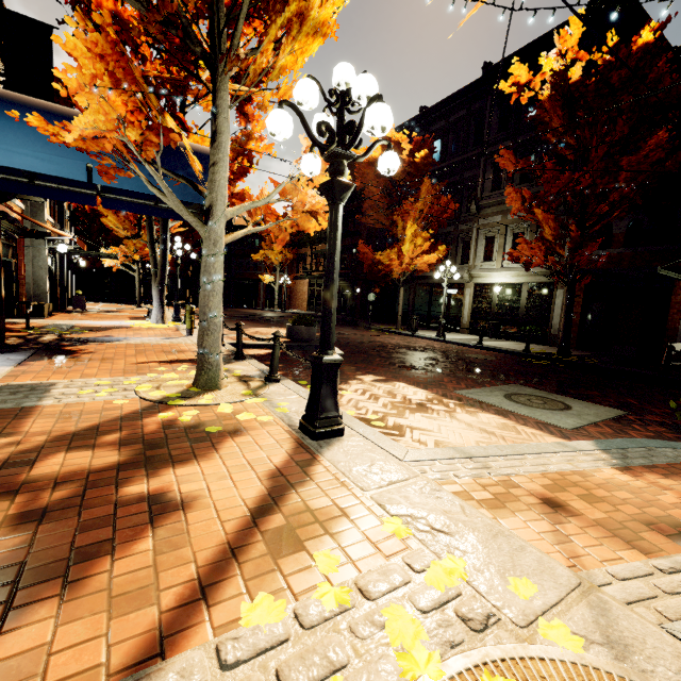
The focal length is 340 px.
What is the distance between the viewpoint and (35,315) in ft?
41.8

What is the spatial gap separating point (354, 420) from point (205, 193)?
3.83 m

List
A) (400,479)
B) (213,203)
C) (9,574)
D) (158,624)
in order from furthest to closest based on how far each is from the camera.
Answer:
(213,203)
(400,479)
(9,574)
(158,624)

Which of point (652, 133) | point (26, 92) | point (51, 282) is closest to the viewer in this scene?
point (26, 92)

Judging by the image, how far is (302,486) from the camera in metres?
2.67

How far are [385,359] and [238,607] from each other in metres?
8.48

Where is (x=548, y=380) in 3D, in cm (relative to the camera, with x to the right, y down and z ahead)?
(511, 98, 836)

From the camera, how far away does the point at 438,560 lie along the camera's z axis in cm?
196

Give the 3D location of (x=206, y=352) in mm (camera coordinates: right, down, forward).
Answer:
(-1939, 178, 4945)

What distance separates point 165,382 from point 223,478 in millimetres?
3104

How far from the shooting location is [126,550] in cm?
190

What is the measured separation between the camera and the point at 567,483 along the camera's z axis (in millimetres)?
3021

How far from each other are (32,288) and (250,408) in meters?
15.1

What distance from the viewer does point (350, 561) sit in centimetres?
195

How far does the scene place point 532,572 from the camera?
6.28ft

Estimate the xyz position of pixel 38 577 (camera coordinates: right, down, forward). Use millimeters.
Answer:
(-1511, 1186, 1705)

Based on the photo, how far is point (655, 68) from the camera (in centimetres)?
914

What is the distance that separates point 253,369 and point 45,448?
3739 millimetres

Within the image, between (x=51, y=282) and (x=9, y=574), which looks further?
(x=51, y=282)

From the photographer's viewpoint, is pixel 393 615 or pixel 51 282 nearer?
pixel 393 615

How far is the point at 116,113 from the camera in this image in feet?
11.9

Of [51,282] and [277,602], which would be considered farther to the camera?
[51,282]

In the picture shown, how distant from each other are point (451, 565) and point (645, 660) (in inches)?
32.6
